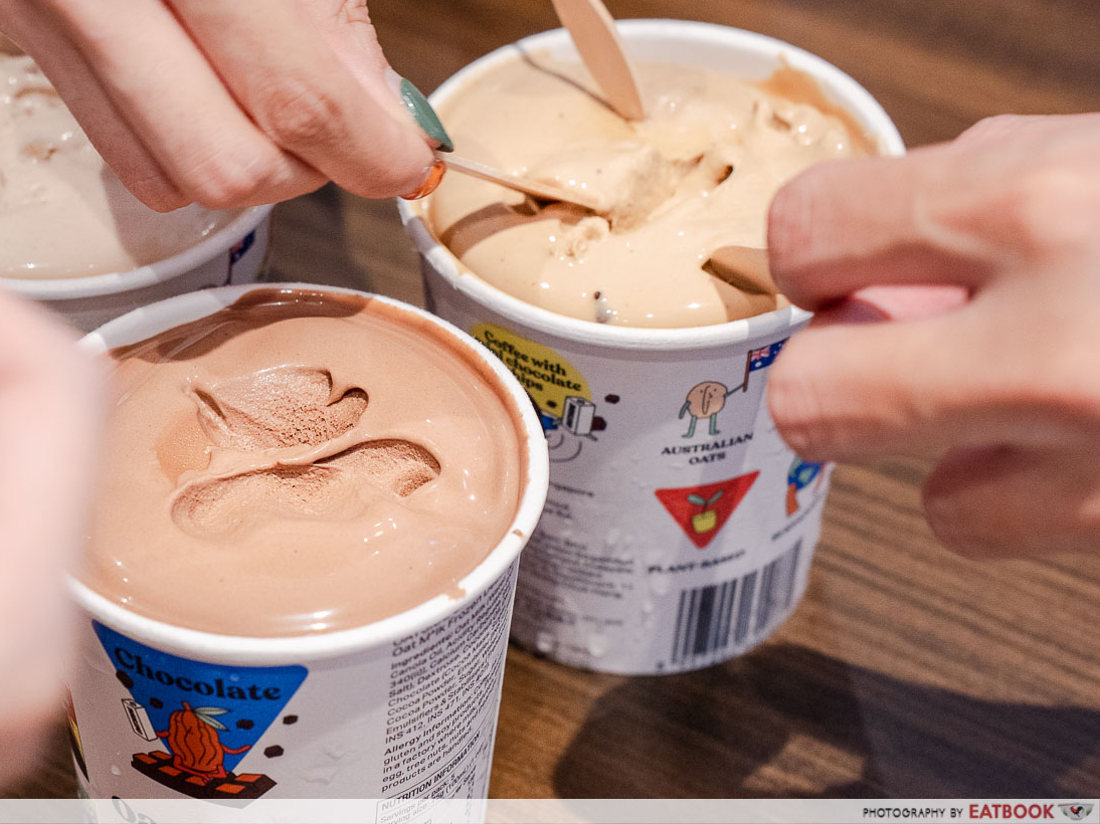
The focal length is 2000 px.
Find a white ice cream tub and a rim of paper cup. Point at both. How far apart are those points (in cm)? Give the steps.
White ice cream tub: at (653, 431), depth ≈ 36.1 cm
Rim of paper cup: at (648, 335), depth ≈ 34.8 cm
Gap in the image plane ≈ 1.8 cm
Depth gap = 36.1 - 34.8 = 1.3 cm
Straight-line distance = sqrt(gap in the image plane^2 + depth gap^2) = sqrt(1.8^2 + 1.3^2) = 2.2 cm
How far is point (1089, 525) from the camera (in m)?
0.278
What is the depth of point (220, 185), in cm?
32.3
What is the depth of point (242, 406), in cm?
34.0
